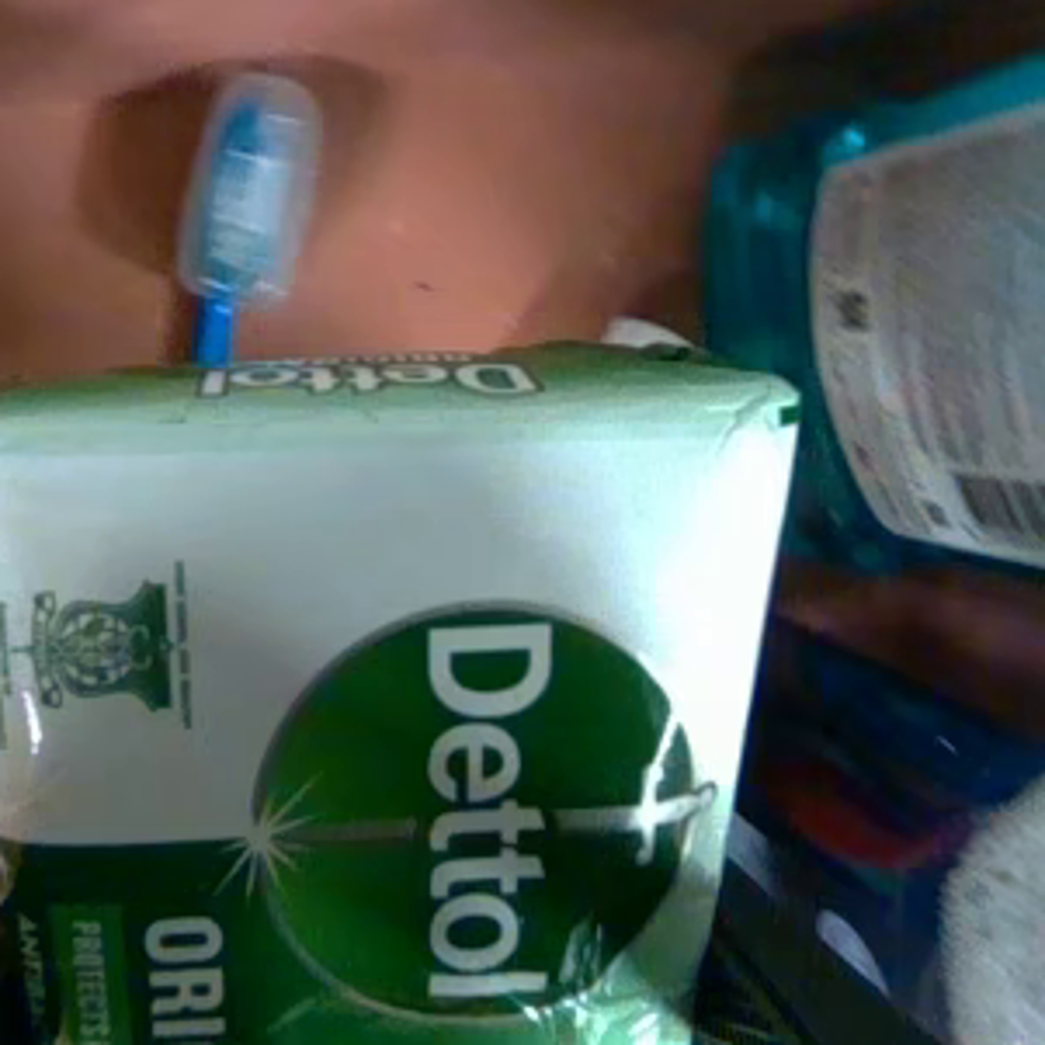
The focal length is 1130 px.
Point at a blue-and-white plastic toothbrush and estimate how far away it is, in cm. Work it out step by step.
Pixel: (234, 237)
Edges: (185, 207), (300, 234)
Apparent span = √((300 − 185)² + (234 − 207)²) = 118 px
Real span ≈ 1.9 cm
Depth = focal length × real span ÷ apparent span = 1130 × 1.9 ÷ 118 = 18.2 cm
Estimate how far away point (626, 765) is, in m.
0.067
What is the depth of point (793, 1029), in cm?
6.3
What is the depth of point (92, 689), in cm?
6.3
